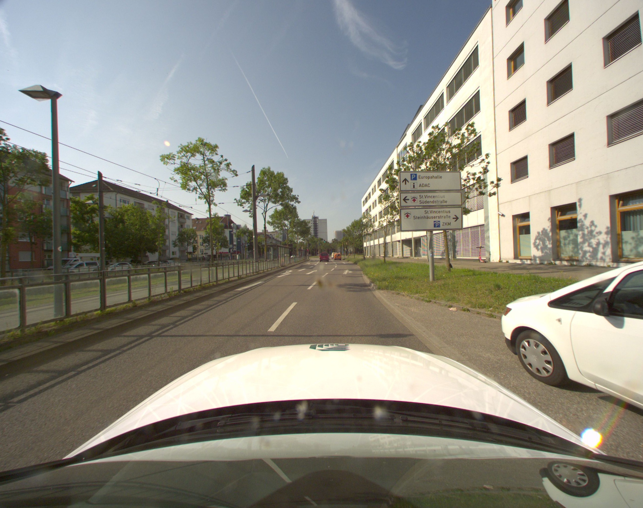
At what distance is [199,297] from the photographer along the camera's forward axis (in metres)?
8.17

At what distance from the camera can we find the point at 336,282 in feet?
43.5

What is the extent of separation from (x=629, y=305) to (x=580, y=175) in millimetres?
14317

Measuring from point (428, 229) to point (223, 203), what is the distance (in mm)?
14942

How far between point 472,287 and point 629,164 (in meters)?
9.29

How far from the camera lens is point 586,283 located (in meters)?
2.30

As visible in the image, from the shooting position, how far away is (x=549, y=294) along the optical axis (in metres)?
2.60

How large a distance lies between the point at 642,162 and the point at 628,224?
259cm

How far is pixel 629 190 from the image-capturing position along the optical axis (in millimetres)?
9947

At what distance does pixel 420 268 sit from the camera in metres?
15.2

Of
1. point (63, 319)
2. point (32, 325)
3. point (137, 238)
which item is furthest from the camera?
point (137, 238)

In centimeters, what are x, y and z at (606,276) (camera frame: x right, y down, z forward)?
(246, 21, 211)

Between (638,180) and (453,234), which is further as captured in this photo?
(453,234)

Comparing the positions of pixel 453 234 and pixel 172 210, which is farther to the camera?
pixel 172 210

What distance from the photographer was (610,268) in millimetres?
2110

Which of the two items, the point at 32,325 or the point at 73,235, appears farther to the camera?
the point at 73,235

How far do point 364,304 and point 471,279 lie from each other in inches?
183

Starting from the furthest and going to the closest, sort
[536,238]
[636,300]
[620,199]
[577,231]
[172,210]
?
1. [172,210]
2. [536,238]
3. [577,231]
4. [620,199]
5. [636,300]

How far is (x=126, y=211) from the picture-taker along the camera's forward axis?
4257cm

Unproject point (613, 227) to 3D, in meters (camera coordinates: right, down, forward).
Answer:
(12.77, -1.08, 10.67)

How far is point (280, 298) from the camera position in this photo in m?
8.57

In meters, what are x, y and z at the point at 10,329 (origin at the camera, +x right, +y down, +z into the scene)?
(-4.98, 1.20, 3.80)

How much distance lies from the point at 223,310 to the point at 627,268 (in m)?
7.27
